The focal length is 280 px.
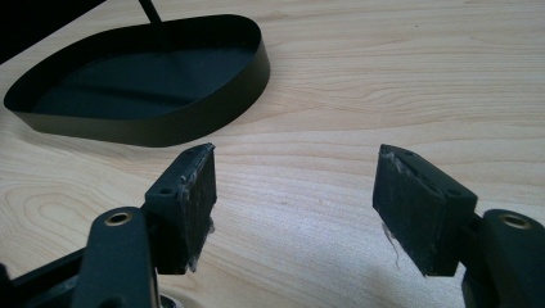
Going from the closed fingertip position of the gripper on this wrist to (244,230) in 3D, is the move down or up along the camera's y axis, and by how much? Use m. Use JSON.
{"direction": "down", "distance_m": 0.034}

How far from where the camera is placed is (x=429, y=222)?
0.070m

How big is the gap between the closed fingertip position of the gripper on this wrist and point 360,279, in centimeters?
5.6

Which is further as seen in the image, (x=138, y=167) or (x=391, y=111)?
(x=138, y=167)

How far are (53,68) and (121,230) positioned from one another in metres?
0.387

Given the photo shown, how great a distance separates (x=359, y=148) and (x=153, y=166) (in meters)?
0.142

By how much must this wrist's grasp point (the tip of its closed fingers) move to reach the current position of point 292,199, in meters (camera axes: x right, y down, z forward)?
(0.002, 0.019, 0.042)

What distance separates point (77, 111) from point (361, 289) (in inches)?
12.18

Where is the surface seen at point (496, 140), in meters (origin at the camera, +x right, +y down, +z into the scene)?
(0.121, -0.007, 0.149)

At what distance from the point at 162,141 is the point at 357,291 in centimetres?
16.3

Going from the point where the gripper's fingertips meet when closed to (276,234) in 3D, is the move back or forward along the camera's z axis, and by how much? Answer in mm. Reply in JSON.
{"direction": "forward", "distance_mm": 31}

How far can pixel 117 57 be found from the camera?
1.170ft

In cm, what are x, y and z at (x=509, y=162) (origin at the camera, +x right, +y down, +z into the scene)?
(12.0, 0.4, 13.9)

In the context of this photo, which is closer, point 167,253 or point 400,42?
point 167,253

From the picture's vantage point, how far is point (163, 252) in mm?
72

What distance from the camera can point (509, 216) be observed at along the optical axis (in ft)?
0.206

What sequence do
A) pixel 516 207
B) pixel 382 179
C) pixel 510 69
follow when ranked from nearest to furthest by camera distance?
pixel 382 179, pixel 516 207, pixel 510 69

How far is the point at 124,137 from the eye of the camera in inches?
8.53

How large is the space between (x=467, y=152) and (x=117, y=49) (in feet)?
1.291

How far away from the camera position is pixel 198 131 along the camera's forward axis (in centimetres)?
20.5

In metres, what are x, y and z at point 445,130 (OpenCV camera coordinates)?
(0.101, -0.014, 0.161)

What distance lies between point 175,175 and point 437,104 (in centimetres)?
16.8

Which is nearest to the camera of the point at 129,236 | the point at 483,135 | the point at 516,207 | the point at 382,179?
the point at 129,236

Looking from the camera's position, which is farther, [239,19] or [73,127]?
[239,19]

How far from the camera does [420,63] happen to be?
0.207 metres

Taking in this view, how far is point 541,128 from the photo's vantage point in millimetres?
147

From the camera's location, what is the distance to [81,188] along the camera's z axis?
205 mm
